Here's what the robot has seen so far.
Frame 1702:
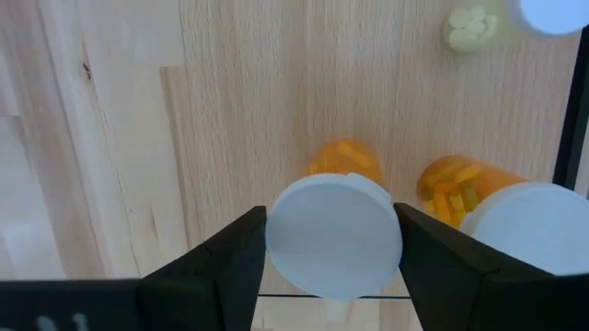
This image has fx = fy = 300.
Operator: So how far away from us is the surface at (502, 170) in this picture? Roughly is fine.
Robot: Maybe 15 centimetres.
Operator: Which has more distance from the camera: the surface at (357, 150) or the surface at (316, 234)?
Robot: It's the surface at (357, 150).
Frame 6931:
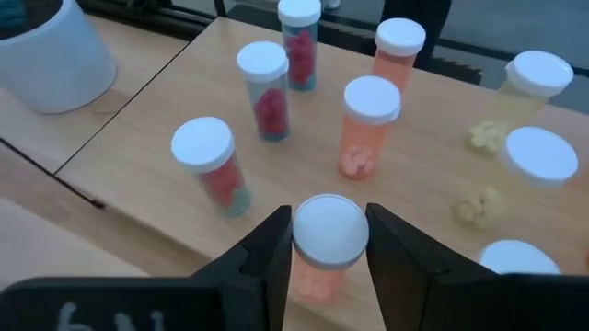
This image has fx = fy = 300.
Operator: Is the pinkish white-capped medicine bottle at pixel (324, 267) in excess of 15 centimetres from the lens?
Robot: nope
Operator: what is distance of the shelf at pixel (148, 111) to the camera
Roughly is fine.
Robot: Around 22 centimetres.
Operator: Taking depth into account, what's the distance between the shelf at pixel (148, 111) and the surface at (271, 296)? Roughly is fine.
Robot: Around 20 centimetres, point to point.
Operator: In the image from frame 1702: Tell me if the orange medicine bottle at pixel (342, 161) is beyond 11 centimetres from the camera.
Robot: yep
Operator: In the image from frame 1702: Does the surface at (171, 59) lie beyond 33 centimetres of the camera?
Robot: nope
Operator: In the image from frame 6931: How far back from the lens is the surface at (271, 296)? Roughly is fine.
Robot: Approximately 7 centimetres.
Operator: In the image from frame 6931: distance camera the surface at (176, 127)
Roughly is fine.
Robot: Approximately 22 centimetres.
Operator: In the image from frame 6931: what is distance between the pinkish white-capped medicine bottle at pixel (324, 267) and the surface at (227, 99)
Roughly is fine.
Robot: Around 17 centimetres.
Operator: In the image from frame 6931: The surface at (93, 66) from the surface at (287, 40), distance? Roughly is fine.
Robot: Just about 20 centimetres.
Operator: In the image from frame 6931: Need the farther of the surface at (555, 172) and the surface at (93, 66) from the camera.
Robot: The surface at (93, 66) is further away.
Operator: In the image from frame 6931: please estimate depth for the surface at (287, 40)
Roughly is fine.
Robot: It's roughly 20 centimetres from the lens.
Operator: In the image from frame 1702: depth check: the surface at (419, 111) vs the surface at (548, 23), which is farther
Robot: The surface at (419, 111), it's more distant.
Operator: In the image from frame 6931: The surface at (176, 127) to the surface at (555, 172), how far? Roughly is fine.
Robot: The distance is about 22 centimetres.
